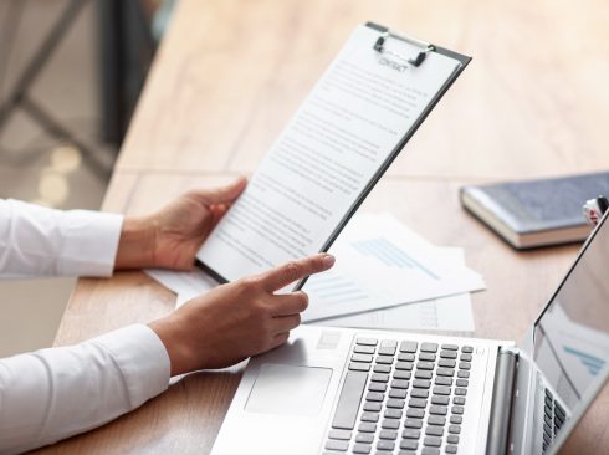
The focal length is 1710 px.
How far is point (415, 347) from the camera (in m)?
1.741
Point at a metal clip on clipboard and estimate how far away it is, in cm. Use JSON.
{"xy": [409, 40], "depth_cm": 190.0}
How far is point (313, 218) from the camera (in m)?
1.875
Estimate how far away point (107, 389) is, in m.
1.704
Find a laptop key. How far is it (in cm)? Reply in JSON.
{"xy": [349, 400], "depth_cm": 167.5}
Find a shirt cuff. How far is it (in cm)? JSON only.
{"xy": [138, 361], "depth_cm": 173.1}
